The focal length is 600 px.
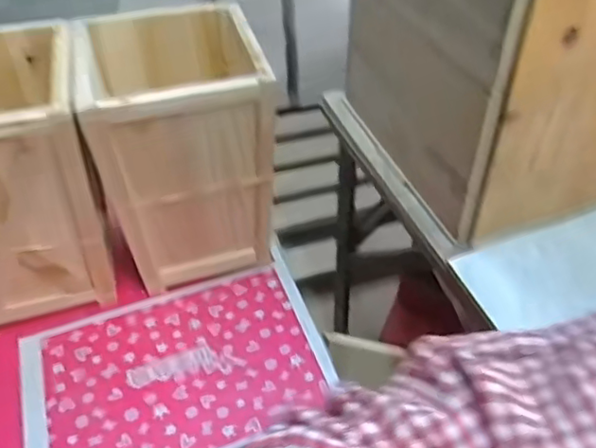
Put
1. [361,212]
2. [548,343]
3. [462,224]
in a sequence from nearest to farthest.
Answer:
[548,343] → [462,224] → [361,212]

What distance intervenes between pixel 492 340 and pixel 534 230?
0.447 meters

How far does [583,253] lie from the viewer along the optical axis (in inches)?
27.70

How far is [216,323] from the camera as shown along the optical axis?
978mm

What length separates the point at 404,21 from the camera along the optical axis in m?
0.684

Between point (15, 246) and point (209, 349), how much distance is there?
0.307 m

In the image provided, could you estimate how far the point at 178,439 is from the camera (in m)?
0.847

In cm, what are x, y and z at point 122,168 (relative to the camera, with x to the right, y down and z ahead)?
(-22.8, -7.5, 81.3)

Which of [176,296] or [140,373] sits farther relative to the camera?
[176,296]

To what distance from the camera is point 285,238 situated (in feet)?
5.342

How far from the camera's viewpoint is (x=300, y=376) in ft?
2.973

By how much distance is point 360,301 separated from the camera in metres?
1.492

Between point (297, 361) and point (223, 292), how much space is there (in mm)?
179

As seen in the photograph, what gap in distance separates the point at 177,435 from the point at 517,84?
62.9 centimetres

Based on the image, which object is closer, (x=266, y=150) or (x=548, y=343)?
(x=548, y=343)

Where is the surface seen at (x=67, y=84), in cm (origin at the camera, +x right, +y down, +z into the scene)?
(-28.2, -17.3, 76.2)

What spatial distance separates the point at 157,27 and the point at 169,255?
0.348 metres

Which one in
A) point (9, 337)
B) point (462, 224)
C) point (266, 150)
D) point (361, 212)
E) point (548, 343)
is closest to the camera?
point (548, 343)

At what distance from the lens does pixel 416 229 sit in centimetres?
75.4

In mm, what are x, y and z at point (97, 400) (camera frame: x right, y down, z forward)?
(-275, 242, 893)

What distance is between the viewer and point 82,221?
33.84 inches

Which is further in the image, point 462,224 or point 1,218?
point 1,218

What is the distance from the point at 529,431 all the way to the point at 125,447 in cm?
70.1
